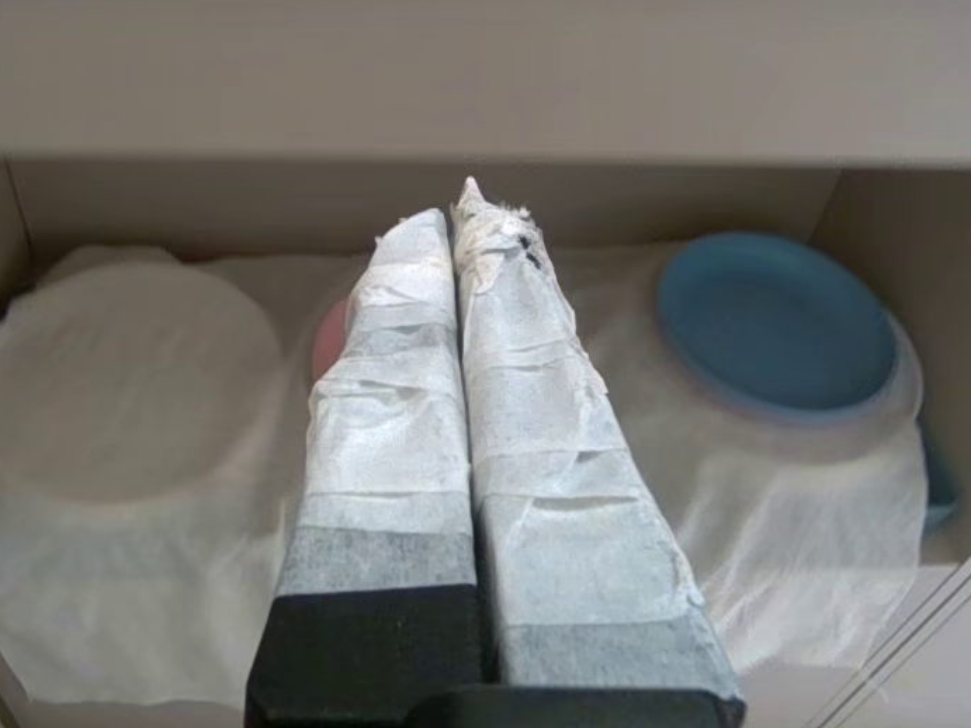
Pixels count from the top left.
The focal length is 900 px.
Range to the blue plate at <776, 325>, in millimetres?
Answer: 751 millimetres
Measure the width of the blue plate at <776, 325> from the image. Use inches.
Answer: 7.4 inches
